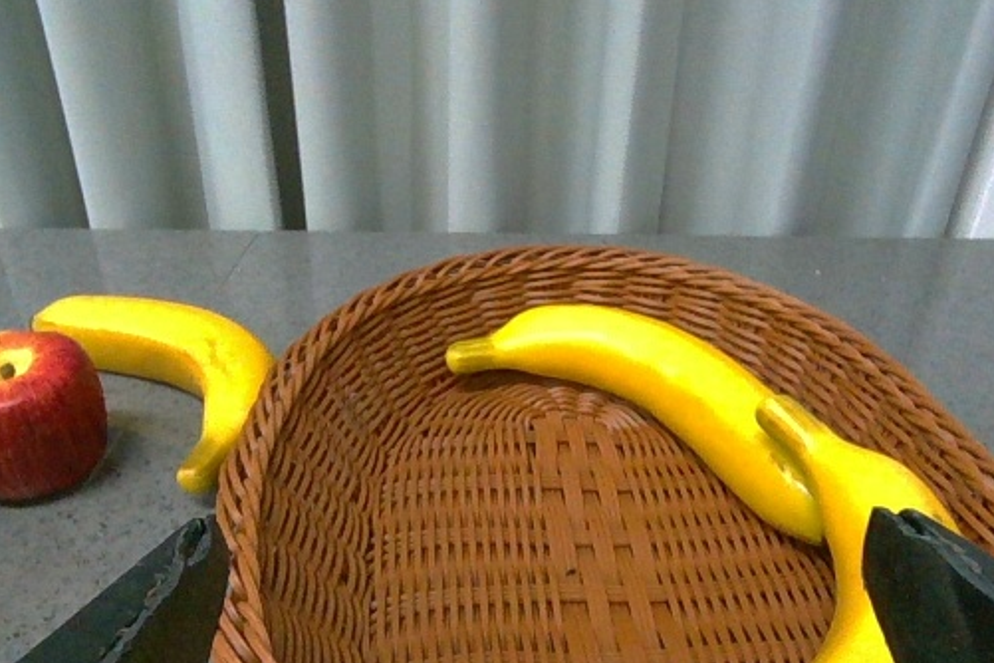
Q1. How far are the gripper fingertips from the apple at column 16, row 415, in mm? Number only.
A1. 286

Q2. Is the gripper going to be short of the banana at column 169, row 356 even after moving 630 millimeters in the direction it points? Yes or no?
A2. No

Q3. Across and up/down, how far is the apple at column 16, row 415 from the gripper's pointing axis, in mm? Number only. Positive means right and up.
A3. -187, -111

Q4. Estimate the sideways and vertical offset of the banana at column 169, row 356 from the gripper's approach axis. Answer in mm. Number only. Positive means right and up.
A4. -154, -131

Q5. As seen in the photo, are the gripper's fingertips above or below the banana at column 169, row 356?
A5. Below

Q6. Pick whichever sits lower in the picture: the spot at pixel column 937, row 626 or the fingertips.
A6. The spot at pixel column 937, row 626

